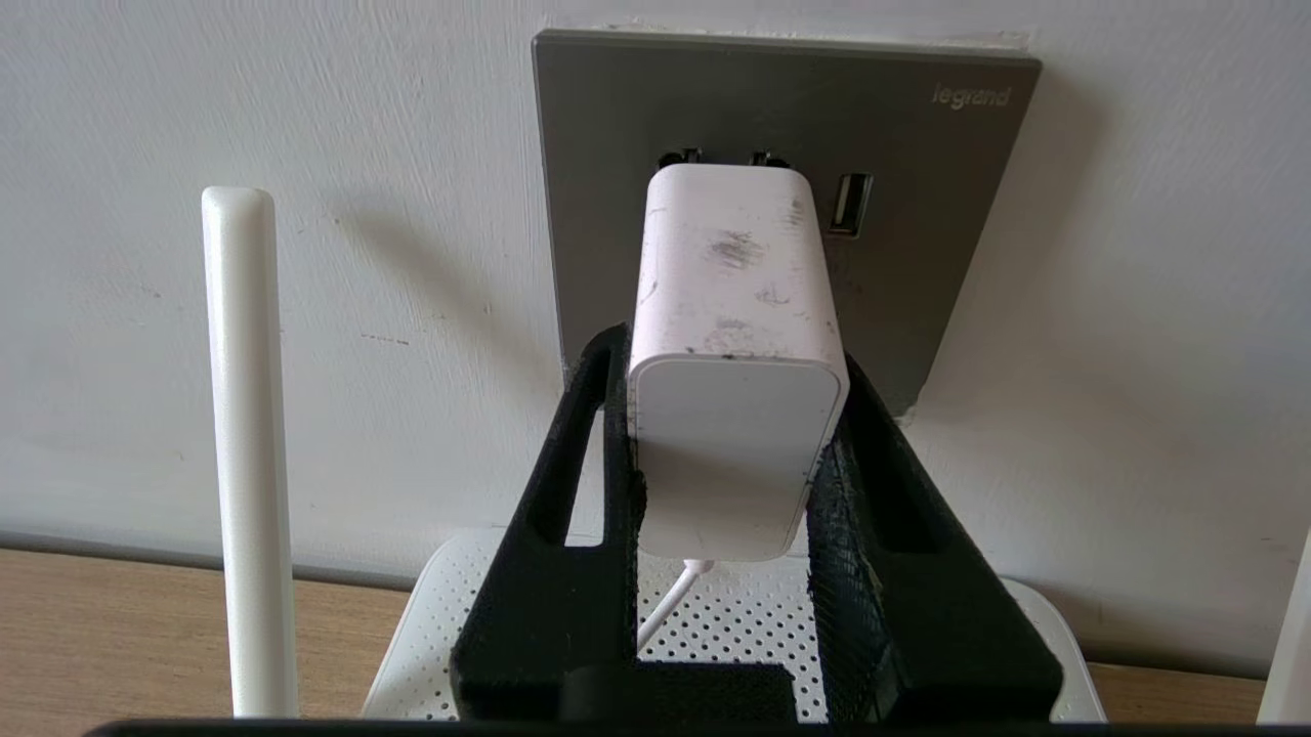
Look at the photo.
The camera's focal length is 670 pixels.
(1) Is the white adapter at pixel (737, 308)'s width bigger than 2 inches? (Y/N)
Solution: N
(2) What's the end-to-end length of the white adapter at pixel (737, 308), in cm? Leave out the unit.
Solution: 6.9
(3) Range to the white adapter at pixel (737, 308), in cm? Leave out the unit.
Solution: 9.1
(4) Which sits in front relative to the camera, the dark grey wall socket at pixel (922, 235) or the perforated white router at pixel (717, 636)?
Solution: dark grey wall socket
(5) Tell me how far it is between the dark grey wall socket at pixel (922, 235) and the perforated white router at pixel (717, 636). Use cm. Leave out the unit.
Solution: 13.0
